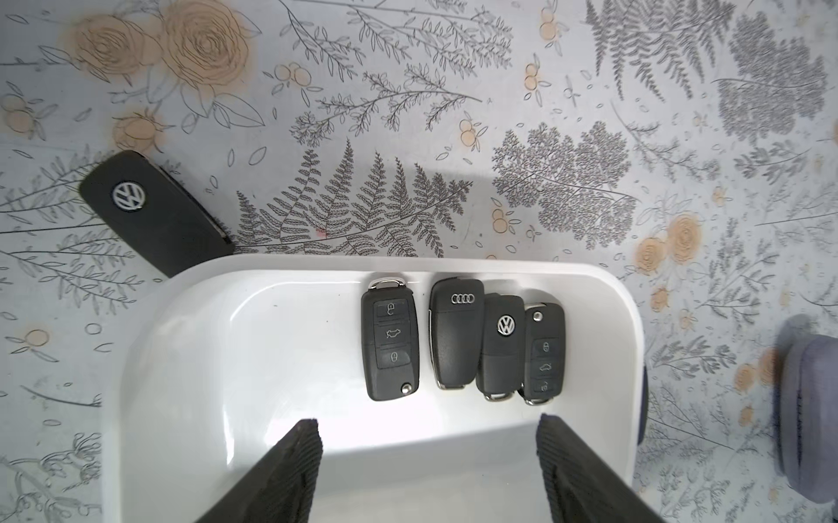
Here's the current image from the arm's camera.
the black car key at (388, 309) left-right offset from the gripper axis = Left by 2.0 cm
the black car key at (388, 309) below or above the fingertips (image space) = Above
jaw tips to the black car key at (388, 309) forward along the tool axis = 8.0 cm
